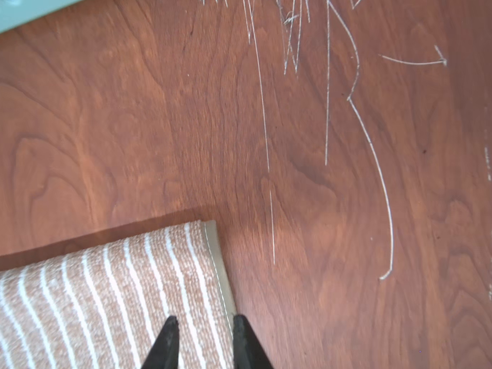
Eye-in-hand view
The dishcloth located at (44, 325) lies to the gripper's left.
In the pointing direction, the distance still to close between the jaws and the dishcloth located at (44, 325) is 4.3 cm.
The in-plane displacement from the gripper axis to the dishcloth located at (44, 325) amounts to 11.1 cm left and 5.5 cm down.
